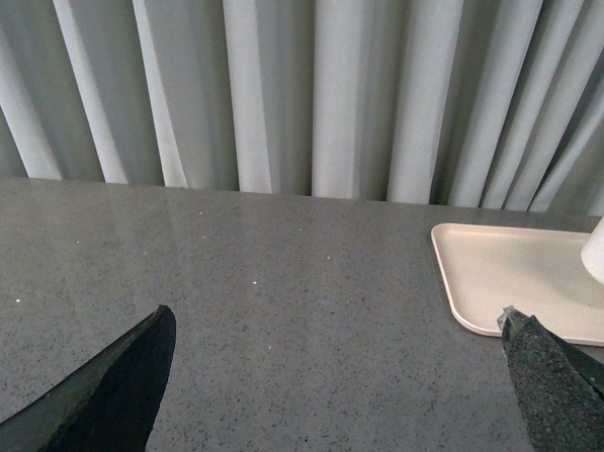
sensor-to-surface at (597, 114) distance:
58.1cm
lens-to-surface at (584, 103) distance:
59.3cm
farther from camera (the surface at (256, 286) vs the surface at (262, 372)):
the surface at (256, 286)
